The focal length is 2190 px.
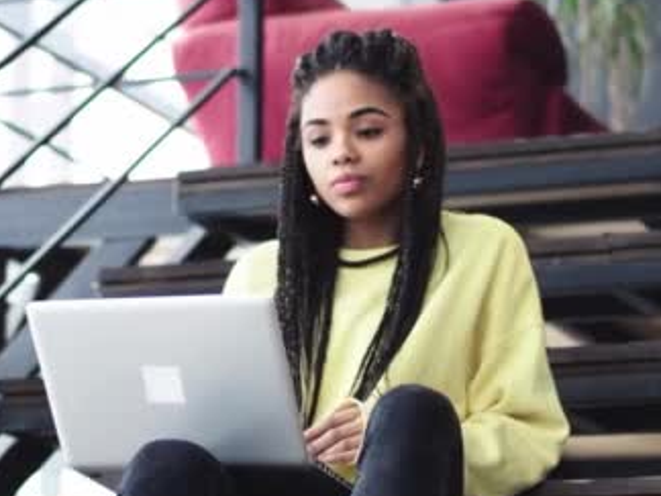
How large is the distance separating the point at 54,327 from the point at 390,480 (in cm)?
41

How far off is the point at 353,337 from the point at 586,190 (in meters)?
0.83

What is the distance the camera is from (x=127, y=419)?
2.18m

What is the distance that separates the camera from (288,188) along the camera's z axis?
2457 millimetres

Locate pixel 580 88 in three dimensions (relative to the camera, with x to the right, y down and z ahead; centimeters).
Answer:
(77, -49, 677)

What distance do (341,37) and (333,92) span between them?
0.21 feet

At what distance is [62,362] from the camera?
2.18m

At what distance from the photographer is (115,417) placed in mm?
2188

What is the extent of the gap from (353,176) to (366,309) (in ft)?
0.48

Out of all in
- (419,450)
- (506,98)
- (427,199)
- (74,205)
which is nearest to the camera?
(419,450)

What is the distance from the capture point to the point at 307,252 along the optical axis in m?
2.44

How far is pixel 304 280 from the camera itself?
242cm

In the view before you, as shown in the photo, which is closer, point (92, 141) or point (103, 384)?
point (103, 384)

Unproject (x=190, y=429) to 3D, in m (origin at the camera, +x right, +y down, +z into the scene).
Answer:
(-0.14, 0.18, 2.15)

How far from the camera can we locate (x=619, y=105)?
639 cm

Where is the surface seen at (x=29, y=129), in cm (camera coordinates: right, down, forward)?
(-59, -23, 427)

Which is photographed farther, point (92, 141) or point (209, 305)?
point (92, 141)

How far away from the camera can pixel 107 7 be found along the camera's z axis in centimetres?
469

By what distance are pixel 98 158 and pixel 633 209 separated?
1.63 m

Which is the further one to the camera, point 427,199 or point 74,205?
point 74,205

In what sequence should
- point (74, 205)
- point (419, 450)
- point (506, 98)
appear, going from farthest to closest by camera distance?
1. point (506, 98)
2. point (74, 205)
3. point (419, 450)

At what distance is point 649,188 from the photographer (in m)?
3.03

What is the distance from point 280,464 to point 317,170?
409 millimetres
